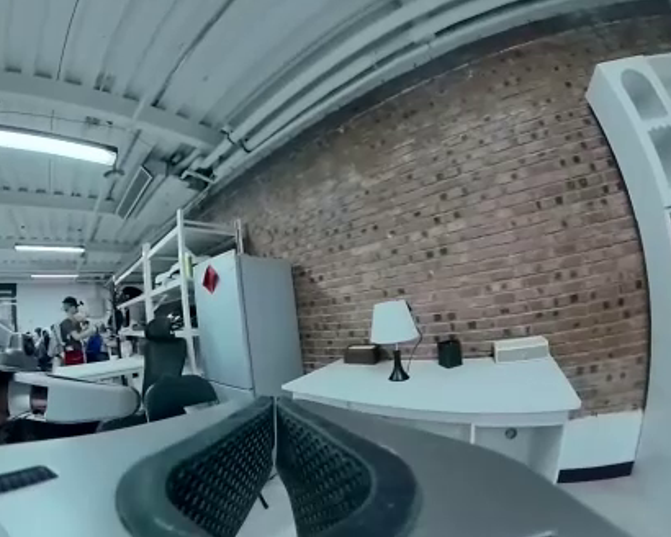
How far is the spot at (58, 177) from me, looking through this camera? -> 1.65 meters
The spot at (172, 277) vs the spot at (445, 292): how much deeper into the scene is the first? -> 0.46 meters
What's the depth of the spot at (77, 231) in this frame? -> 2.89 meters
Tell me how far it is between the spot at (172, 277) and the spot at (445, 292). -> 2.08 meters
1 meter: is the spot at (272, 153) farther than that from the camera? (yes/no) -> yes
